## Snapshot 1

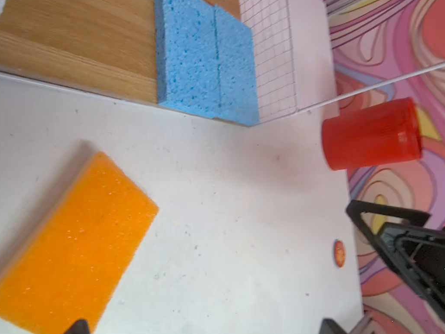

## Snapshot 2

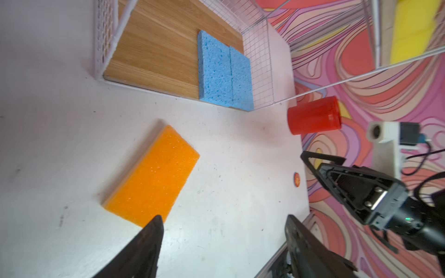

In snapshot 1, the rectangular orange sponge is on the left.
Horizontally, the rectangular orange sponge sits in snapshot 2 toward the left.
